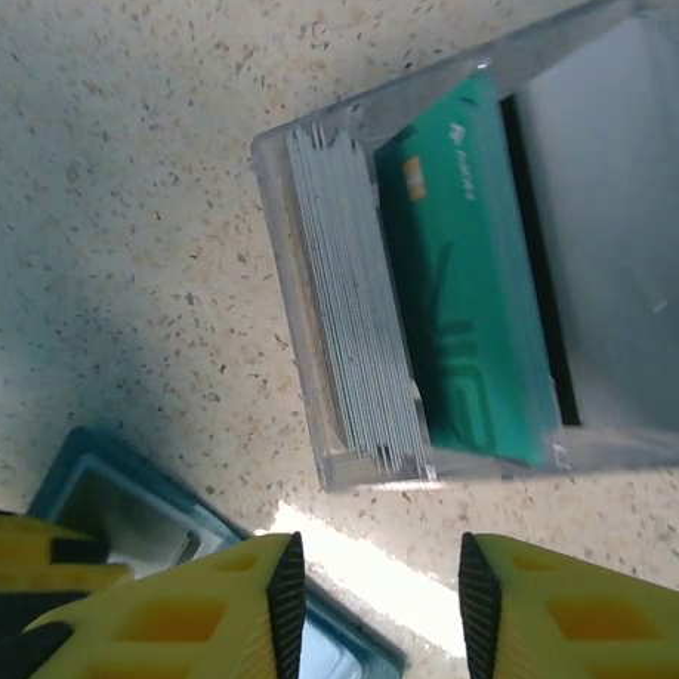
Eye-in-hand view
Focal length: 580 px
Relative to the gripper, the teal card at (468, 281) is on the right.
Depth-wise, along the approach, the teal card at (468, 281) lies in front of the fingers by 6.7 centimetres.
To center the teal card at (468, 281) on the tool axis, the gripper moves 2.2 centimetres right and 2.3 centimetres up.
